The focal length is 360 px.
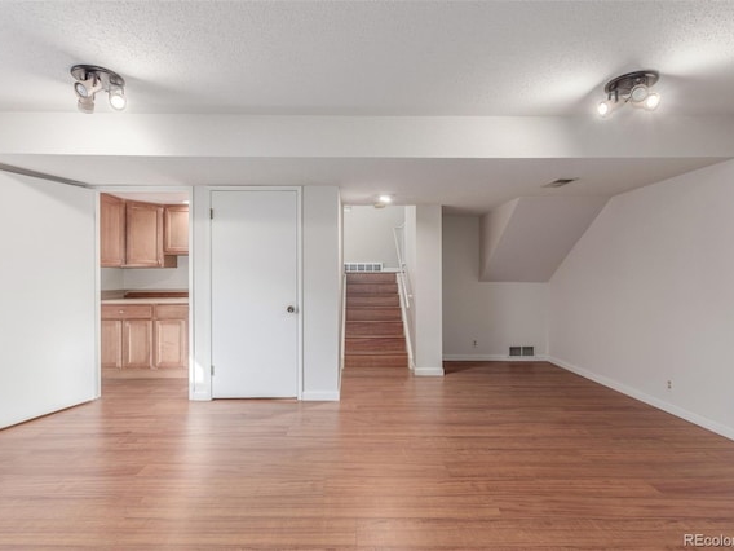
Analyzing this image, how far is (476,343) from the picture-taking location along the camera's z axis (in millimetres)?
5458

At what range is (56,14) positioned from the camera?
1506mm

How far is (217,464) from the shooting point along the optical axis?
2.30 m

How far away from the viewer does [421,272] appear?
15.2ft

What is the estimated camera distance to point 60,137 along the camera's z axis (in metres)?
2.42

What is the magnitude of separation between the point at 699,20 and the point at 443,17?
112cm

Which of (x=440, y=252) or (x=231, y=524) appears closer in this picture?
(x=231, y=524)

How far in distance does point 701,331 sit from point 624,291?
91cm

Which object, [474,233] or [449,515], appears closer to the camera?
[449,515]

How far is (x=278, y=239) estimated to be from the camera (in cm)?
350

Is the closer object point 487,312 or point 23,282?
point 23,282

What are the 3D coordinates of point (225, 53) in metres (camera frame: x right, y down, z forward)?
(-0.72, -1.12, 1.80)

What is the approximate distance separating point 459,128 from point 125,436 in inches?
132

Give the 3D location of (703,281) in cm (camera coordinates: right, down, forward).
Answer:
(270, 5, 301)

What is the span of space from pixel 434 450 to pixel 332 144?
2.26m

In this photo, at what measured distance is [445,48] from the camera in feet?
5.90

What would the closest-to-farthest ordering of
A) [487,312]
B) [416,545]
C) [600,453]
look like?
[416,545]
[600,453]
[487,312]

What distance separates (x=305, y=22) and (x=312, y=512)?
2.36 metres

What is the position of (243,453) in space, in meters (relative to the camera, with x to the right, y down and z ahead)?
(-0.85, 1.22, 2.45)

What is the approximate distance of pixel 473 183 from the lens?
132 inches

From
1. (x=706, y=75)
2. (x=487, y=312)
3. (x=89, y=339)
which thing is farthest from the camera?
(x=487, y=312)

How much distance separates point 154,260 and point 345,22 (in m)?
4.11

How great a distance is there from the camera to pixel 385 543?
166cm
